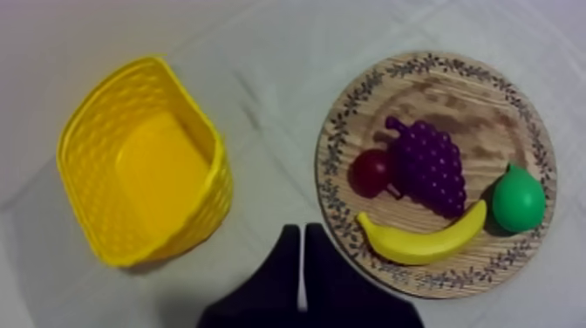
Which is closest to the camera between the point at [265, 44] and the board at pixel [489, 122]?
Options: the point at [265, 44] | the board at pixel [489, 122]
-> the board at pixel [489, 122]
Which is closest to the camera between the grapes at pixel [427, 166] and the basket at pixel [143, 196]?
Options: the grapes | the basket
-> the grapes
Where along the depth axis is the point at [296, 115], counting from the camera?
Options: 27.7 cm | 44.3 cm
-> 44.3 cm
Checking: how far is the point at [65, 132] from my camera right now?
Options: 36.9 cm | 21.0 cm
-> 36.9 cm
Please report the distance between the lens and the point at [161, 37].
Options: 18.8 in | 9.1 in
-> 18.8 in
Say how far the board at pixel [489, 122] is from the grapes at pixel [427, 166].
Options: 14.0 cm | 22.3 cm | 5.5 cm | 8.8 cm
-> 14.0 cm
